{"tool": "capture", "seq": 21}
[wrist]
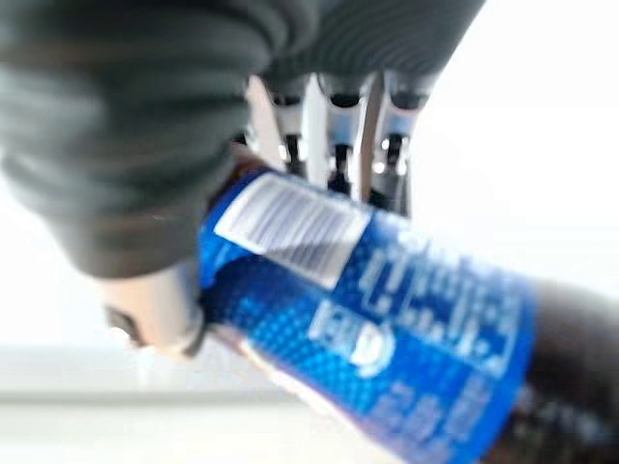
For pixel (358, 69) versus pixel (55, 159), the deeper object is pixel (358, 69).
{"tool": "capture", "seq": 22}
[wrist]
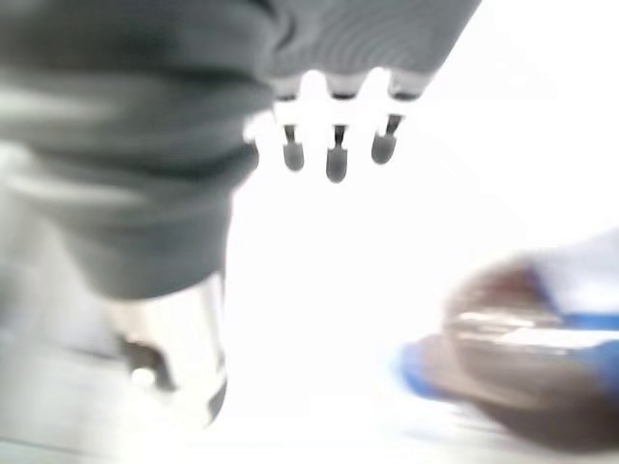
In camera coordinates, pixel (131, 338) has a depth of 8.2 centimeters.
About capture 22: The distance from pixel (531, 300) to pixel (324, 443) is 13.8 centimeters.
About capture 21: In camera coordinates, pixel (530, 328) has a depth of 7.5 centimeters.
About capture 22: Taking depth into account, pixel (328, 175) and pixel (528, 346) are 14.0 centimeters apart.
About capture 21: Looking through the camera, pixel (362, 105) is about 13.4 centimeters away.
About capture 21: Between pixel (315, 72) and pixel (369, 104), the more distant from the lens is pixel (369, 104).
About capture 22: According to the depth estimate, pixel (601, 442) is 14.4 centimeters from the camera.
